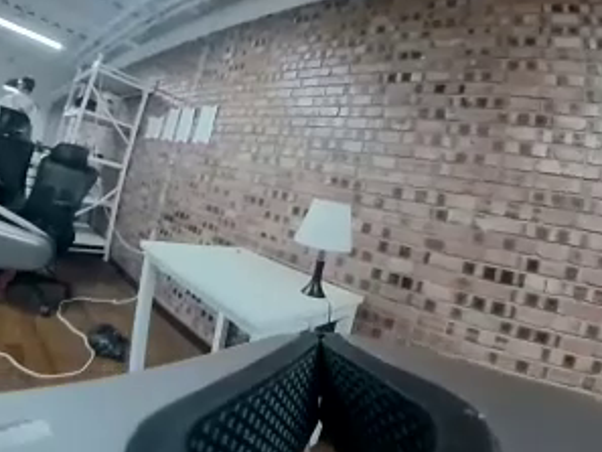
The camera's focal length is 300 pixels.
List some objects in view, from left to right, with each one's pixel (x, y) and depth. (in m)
1. black office chair: [65, 177], 1.849 m
2. white metal shelving rack: [104, 108], 2.697 m
3. white paper sheet: [205, 118], 2.191 m
4. white table lamp: [325, 228], 1.069 m

